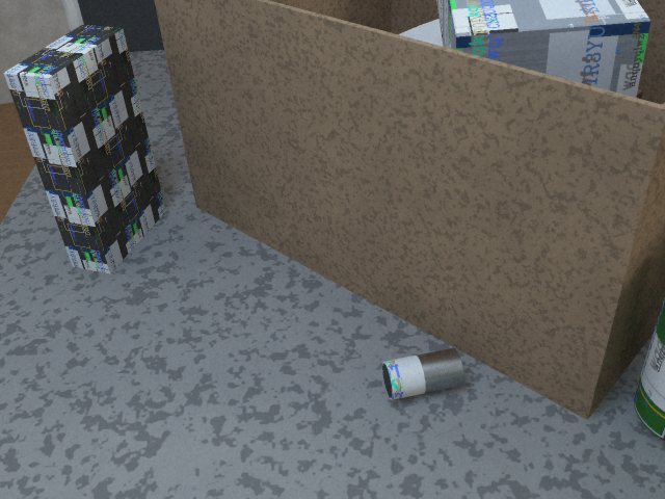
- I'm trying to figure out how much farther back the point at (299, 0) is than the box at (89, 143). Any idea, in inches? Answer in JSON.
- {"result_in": 4.8}
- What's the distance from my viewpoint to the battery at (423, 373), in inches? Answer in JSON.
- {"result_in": 18.4}
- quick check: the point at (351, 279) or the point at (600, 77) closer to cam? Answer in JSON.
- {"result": "point at (600, 77)"}
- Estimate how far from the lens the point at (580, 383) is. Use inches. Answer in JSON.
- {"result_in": 17.6}
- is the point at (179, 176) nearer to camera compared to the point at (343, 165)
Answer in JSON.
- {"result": false}
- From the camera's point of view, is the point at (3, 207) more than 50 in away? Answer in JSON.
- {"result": true}
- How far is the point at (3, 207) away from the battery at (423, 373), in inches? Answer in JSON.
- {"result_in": 84.6}
